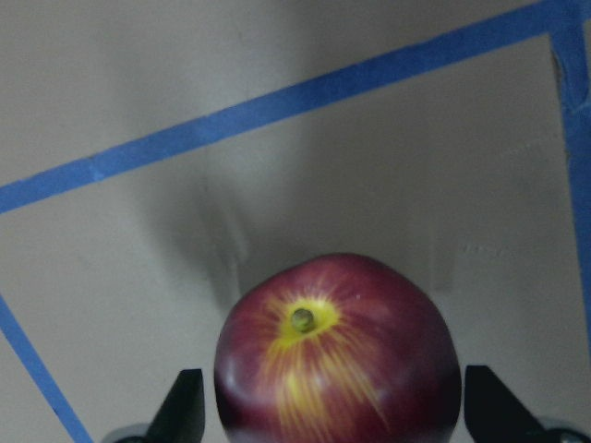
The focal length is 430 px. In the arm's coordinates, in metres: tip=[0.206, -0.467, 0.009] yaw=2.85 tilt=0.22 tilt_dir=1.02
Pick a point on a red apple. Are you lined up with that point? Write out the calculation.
Red apple: pixel (335, 353)
Where the gripper would land: (330, 348)
Offset right in the picture ≈ 0.000 m
Offset up in the picture ≈ 0.030 m
Picture right, in the arm's axes = (cos(yaw), sin(yaw)) = (cos(2.85), sin(2.85)) = (-0.958, 0.287)
Picture up, in the arm's axes = (-sin(yaw), cos(yaw)) = (-0.287, -0.958)
Move = offset right * picture right + offset up * picture up = 0.000 * (-0.958, 0.287) + 0.030 * (-0.287, -0.958) = (-0.009, -0.029) m
New position = tip + move = (0.206, -0.467) + (-0.009, -0.029) = (0.197, -0.496) m
Distance to move = sqrt((-0.009)^2 + (-0.029)^2) = 0.030 m
Lined up (within 0.02 m)? 0.030 >= 0.02, so no
